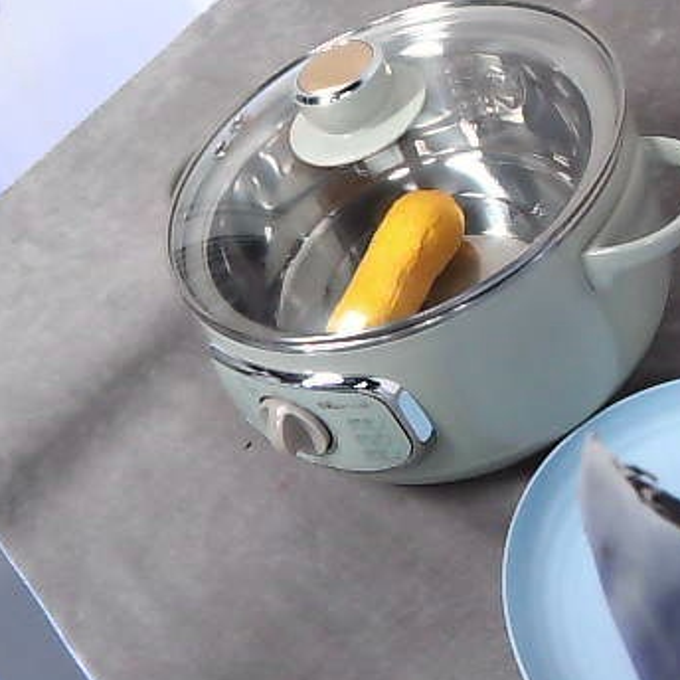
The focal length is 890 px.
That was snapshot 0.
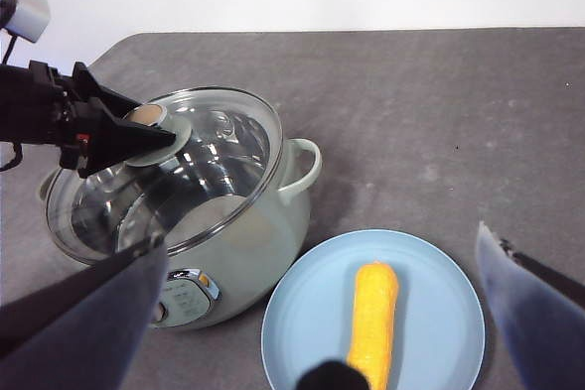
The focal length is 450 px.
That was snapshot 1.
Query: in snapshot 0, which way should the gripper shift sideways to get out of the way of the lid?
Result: left
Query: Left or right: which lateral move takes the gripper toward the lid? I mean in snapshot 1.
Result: left
